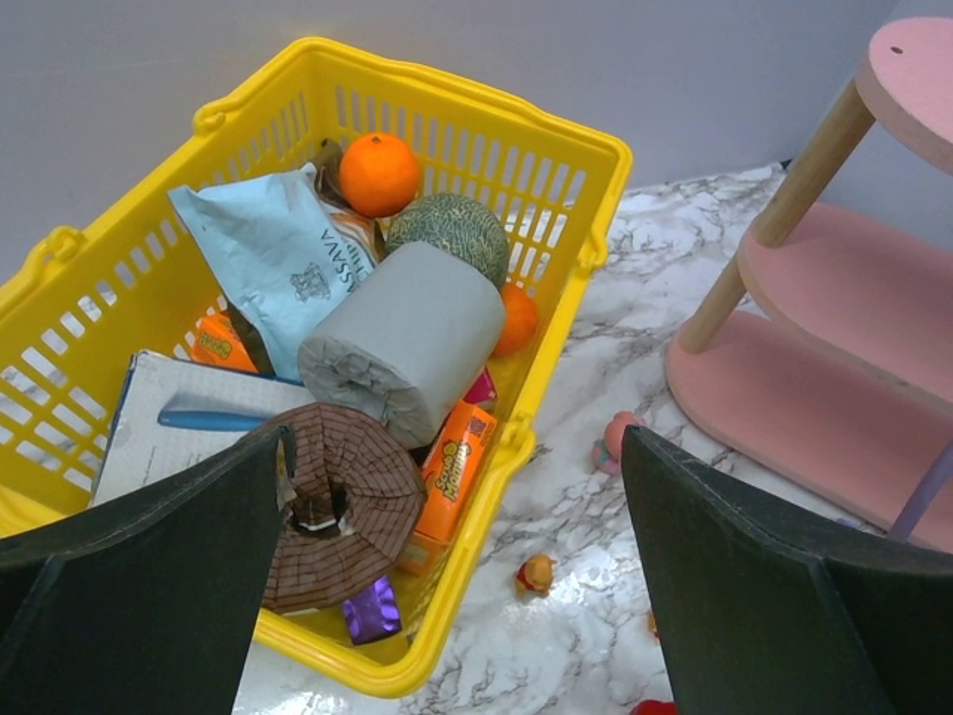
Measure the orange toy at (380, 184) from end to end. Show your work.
Physical span ≈ 7.3 cm
Edges: (380, 133), (380, 216)
Span in the image = 216 − 133 = 83 px
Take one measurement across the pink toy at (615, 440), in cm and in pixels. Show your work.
Physical span ≈ 6.6 cm
Edges: (600, 470), (631, 412)
Span in the image = √((631 − 600)² + (470 − 412)²) = 66 px
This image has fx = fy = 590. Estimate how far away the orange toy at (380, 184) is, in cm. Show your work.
Depth = focal length × physical span ÷ span in the image = 590 × 7.3 ÷ 83 = 51.9 cm
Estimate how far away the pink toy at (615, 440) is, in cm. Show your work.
Depth = focal length × physical span ÷ span in the image = 590 × 6.6 ÷ 66 = 59.0 cm
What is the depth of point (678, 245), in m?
0.784
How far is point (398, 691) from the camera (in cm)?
25.5
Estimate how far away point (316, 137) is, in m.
0.573
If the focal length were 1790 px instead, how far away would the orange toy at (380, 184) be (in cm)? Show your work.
Depth = focal length × physical span ÷ span in the image = 1790 × 7.3 ÷ 83 = 157.4 cm
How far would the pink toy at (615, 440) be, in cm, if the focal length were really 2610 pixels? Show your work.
Depth = focal length × physical span ÷ span in the image = 2610 × 6.6 ÷ 66 = 261.0 cm
